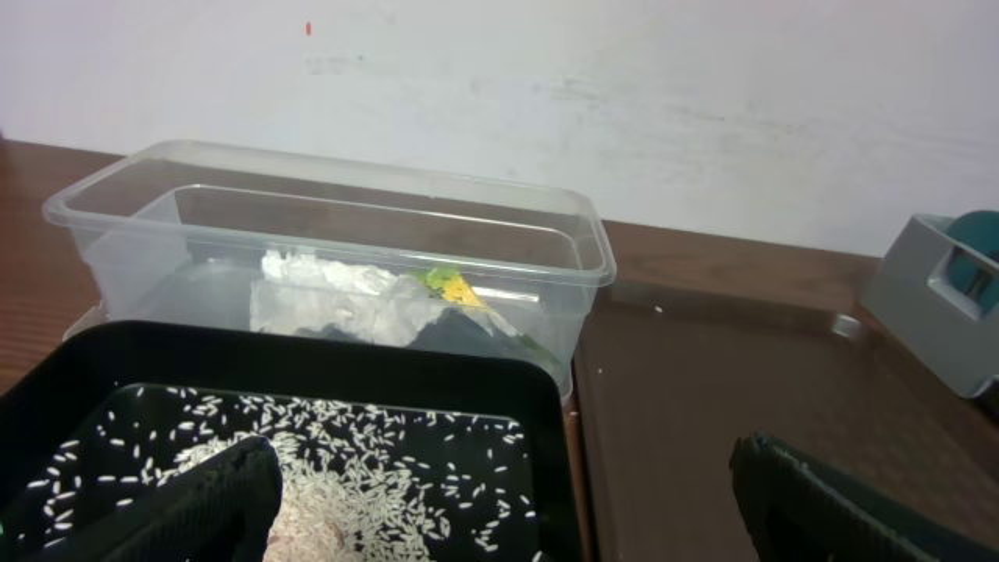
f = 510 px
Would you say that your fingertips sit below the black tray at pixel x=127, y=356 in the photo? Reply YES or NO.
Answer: YES
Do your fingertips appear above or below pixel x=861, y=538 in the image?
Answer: above
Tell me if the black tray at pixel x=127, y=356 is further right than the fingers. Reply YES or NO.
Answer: NO
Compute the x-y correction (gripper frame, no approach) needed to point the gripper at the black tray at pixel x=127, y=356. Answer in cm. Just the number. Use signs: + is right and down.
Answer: (-22.0, 9.7)
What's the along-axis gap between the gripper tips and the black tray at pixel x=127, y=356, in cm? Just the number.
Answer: 17.4
